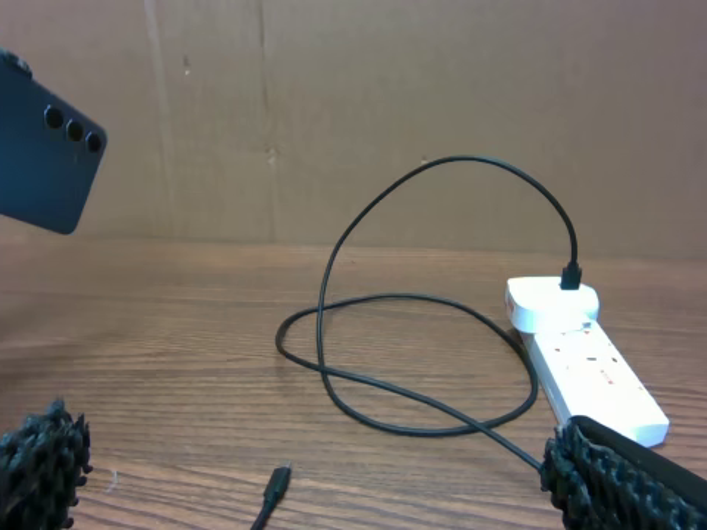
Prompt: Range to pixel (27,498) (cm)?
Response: 7.3 centimetres

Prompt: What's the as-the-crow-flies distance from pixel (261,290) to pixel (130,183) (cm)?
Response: 27.1 centimetres

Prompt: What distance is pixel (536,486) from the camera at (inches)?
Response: 11.8 inches

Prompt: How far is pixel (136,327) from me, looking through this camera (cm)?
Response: 46.0 centimetres

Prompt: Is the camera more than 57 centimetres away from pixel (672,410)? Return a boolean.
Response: false

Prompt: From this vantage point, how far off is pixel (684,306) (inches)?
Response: 19.4 inches

